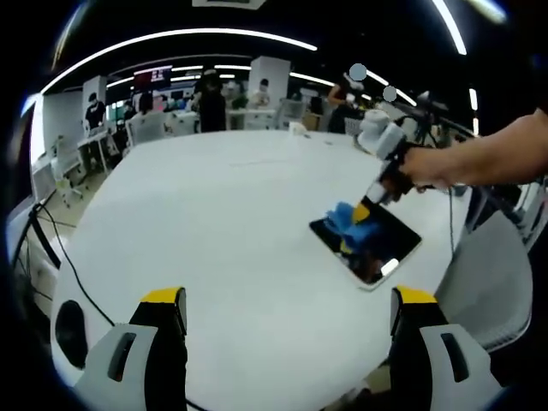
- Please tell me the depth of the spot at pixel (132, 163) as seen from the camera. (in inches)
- 21.5 inches
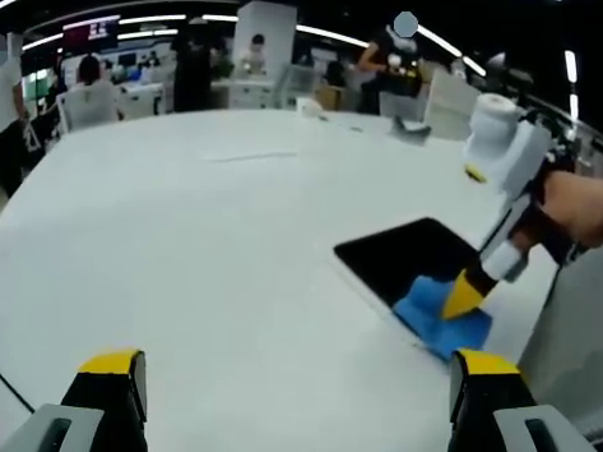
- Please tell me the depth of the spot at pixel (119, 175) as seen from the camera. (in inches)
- 17.3 inches
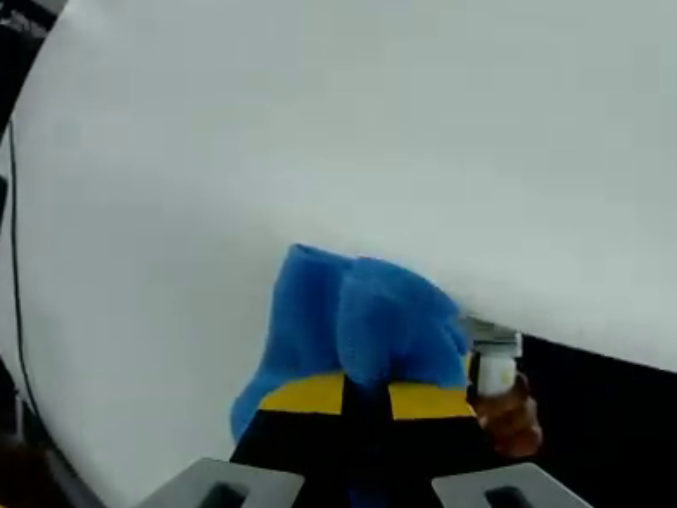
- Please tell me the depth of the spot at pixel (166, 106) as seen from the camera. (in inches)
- 8.0 inches
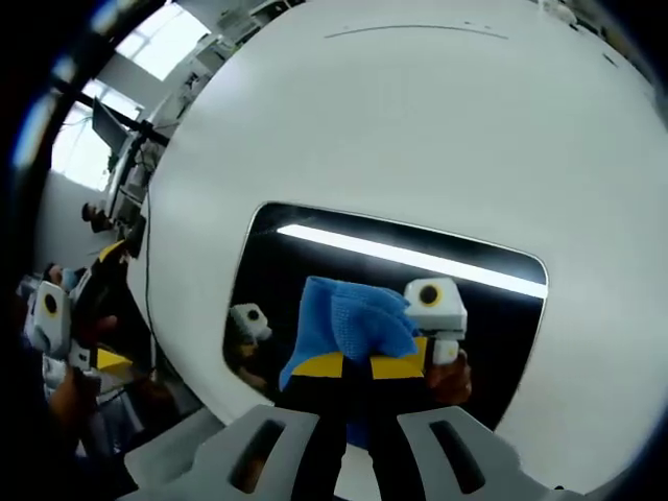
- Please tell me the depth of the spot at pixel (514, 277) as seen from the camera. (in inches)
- 4.1 inches
